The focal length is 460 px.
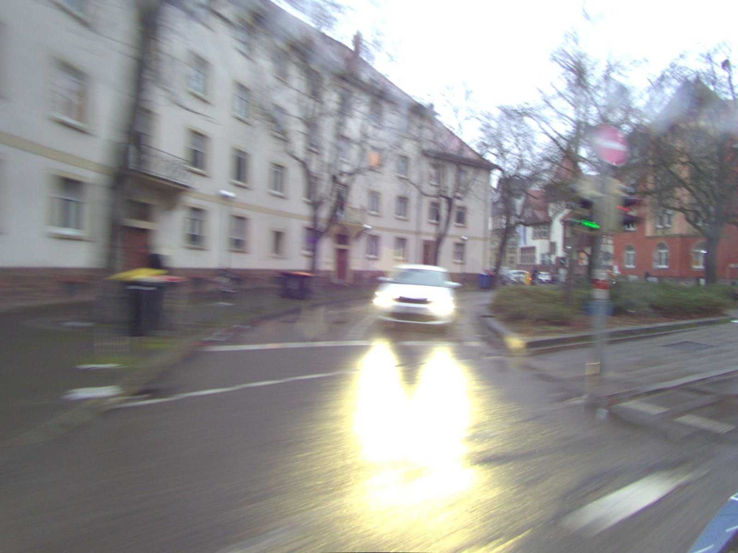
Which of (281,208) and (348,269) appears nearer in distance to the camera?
(281,208)

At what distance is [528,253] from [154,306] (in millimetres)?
70670

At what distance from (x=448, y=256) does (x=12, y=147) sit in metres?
30.7

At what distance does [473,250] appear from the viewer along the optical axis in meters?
39.3

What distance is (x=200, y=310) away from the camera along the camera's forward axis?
12.8 meters

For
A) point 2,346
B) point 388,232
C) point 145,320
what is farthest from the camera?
point 388,232

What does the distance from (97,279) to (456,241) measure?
31.7 m

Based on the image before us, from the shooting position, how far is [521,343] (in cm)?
875

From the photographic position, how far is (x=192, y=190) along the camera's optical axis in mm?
18839

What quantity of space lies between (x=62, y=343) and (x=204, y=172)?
13.2 metres

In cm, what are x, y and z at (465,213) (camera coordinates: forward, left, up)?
(3892, -823, 517)

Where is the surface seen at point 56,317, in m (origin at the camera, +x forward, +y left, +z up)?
(9.77, 6.57, -0.83)

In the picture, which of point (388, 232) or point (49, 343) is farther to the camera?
point (388, 232)

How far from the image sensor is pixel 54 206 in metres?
13.2

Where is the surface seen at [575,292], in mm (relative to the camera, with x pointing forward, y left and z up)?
(16886, -7703, -562)

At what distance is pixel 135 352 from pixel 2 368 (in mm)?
1654

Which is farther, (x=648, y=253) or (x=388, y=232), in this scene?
(x=648, y=253)

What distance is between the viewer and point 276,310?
1427 centimetres

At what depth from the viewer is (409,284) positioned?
11632 millimetres

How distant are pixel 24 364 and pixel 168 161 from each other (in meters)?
12.7

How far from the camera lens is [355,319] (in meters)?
12.8

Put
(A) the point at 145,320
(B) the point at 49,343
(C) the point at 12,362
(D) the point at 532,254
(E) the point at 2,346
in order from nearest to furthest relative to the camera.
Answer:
(C) the point at 12,362
(E) the point at 2,346
(B) the point at 49,343
(A) the point at 145,320
(D) the point at 532,254

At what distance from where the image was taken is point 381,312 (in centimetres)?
1132
